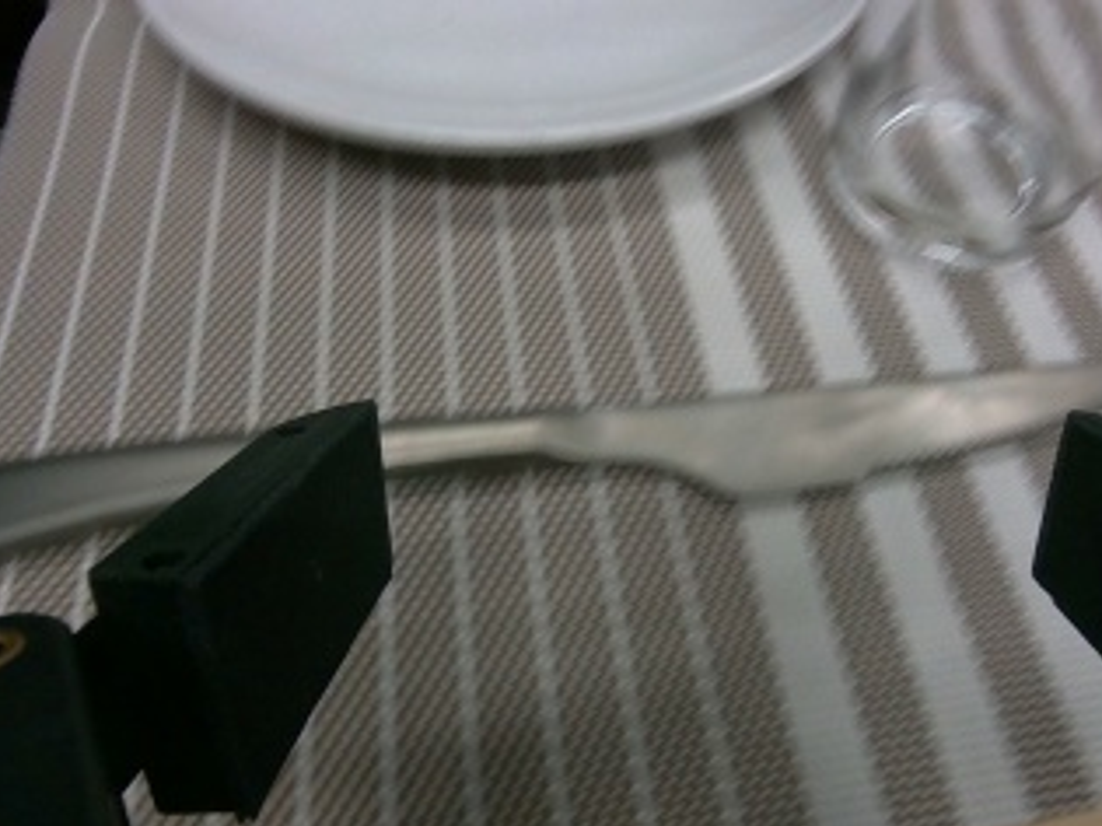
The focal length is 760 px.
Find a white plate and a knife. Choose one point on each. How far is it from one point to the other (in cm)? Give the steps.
White plate: pixel (418, 75), depth: about 18.6 cm
Knife: pixel (760, 446), depth: about 14.0 cm
Gap in the image plane: about 11.8 cm
Depth gap = 18.6 - 14.0 = 4.6 cm
Straight-line distance = sqrt(gap in the image plane^2 + depth gap^2) = sqrt(11.8^2 + 4.6^2) = 12.7 cm
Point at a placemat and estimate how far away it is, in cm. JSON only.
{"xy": [662, 659], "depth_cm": 12.5}
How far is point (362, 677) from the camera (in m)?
0.122
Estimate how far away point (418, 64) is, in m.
0.188
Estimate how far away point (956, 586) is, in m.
0.133
